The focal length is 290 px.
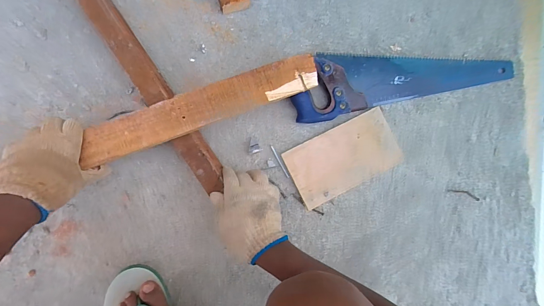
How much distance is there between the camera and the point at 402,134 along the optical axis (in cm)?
60.5

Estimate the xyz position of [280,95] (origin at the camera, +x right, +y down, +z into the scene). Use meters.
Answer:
(0.014, -0.095, 0.473)

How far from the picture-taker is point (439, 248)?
1.987 feet

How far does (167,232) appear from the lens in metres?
0.550

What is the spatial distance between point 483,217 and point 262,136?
1.682ft

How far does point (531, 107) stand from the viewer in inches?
69.61

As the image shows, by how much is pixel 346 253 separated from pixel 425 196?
20.9 centimetres

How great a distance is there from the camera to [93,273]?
21.23 inches

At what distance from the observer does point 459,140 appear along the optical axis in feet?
2.055

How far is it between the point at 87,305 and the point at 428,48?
33.52 inches

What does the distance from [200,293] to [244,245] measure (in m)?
0.120

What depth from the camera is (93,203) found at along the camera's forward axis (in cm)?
53.9

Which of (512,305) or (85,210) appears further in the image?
(512,305)

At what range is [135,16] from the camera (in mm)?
530

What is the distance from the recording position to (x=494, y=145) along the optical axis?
25.01 inches

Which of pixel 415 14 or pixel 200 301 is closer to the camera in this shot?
pixel 200 301

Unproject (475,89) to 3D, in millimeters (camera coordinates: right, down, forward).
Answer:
(431, -135, 608)

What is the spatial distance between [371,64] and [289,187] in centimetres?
31.1

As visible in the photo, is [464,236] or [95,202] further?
[464,236]

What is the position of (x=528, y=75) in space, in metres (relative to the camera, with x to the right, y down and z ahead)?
(1.630, -0.494, 1.823)

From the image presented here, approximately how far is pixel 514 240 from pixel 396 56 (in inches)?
18.98
